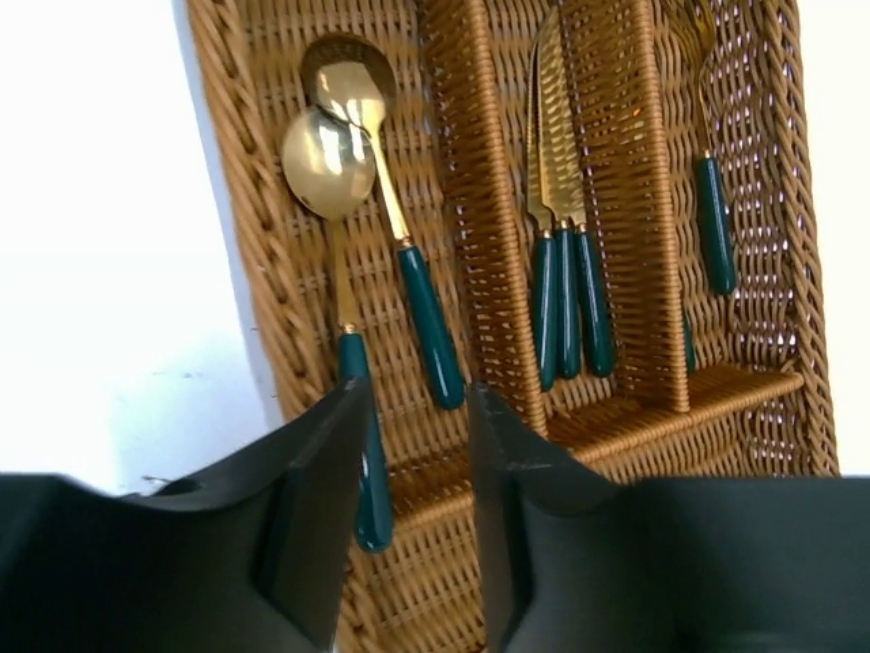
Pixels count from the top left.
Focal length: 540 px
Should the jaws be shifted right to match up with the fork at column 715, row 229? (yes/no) Yes
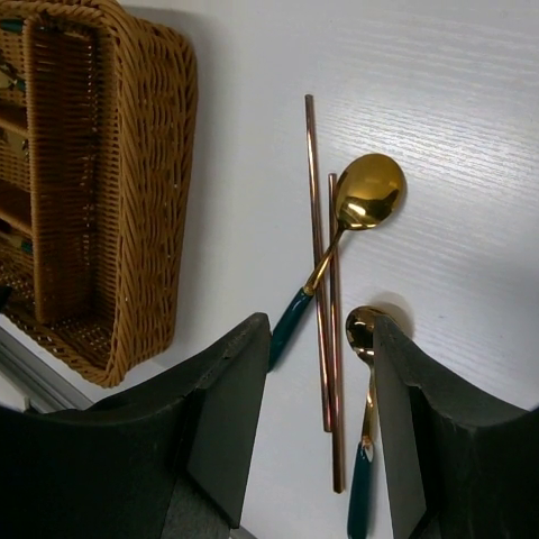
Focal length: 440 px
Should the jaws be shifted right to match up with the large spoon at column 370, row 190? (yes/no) Yes
